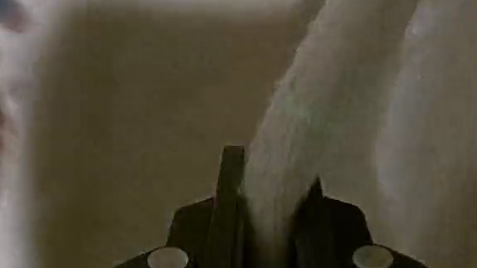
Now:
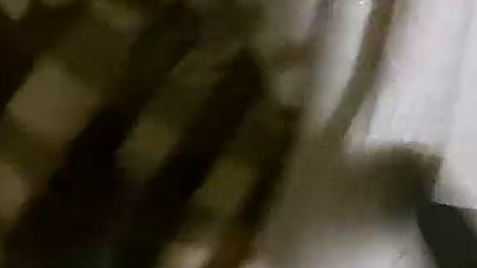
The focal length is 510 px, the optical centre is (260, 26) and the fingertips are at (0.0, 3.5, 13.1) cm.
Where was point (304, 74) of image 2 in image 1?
[23, 100]
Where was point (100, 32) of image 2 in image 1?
out of view
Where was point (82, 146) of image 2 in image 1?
out of view
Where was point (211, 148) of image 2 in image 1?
out of view
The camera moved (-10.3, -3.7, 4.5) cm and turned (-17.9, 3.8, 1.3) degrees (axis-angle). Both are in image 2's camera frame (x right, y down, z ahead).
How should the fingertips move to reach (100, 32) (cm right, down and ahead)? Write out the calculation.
Same point in image 1: out of view, so can't triangulate
Estimated depth ~ 13.8 cm
Right of the camera ~ -4.5 cm
Down from the camera ~ 0.2 cm
From the fingertips = (right, down, depth) - fingertips = (-4.5, 0.2, 13.8) - (0.0, 3.5, 13.1) = (-4.5, -3.3, 0.7) cm
Between the fingers? no
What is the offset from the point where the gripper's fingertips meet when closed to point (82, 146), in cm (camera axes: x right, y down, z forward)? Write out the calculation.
Same point in image 1: out of view, so can't triangulate
Estimated depth ~ 14.6 cm
Right of the camera ~ -5.4 cm
Down from the camera ~ 3.7 cm
From the fingertips = (right, down, depth) - fingertips = (-5.4, 3.7, 14.6) - (0.0, 3.5, 13.1) = (-5.4, 0.2, 1.5) cm
Between the fingers? no
